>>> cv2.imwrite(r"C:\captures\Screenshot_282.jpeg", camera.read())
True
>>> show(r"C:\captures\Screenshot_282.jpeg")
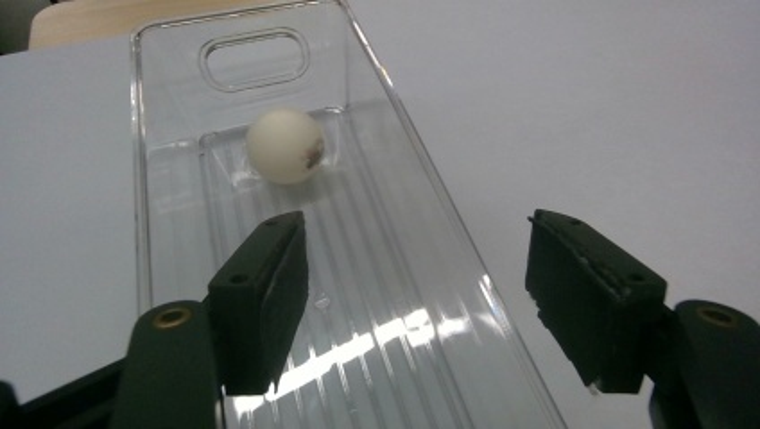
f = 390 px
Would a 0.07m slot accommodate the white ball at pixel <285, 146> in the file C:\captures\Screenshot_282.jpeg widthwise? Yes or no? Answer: Yes
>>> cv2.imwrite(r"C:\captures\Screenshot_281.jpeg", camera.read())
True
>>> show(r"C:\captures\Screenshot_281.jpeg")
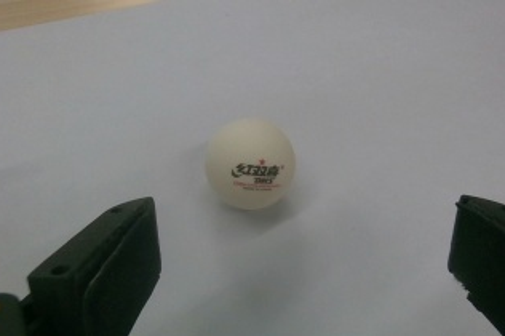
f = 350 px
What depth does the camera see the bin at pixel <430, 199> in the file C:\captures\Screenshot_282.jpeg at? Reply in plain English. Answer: Approximately 0.220m.
